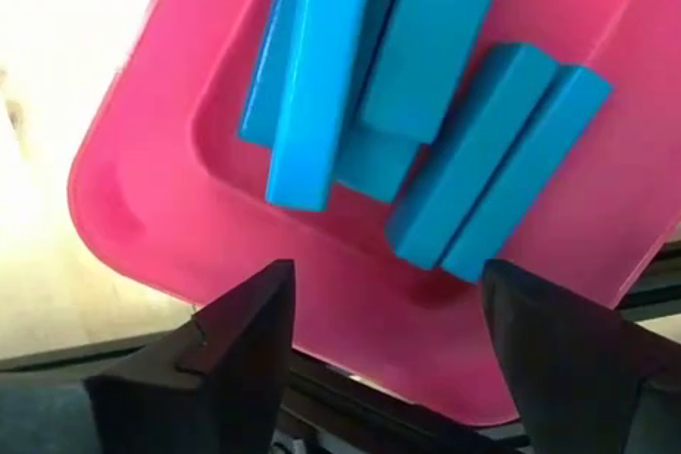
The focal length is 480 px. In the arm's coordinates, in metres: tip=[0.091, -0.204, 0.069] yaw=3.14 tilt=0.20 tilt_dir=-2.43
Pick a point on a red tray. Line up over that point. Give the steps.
Red tray: at (147, 209)
Spot straight below the gripper: (342, 212)
Error right in the image: about -0.057 m
Error up in the image: about 0.014 m
Image right, in the arm's axes = (cos(yaw), sin(yaw)) = (cos(3.14), sin(3.14)) = (-1.000, 0.002)
Image up, in the arm's axes = (-sin(yaw), cos(yaw)) = (-0.002, -1.000)
Move = error right * image right + error up * image up = -0.057 * (-1.000, 0.002) + 0.014 * (-0.002, -1.000) = (0.057, -0.014) m
New position = tip + move = (0.091, -0.204) + (0.057, -0.014) = (0.148, -0.218) m
Distance to move = sqrt(0.057^2 + (-0.014)^2) = 0.059 m
Lined up to begin with (within 0.02 m)? 0.059 >= 0.02, so no
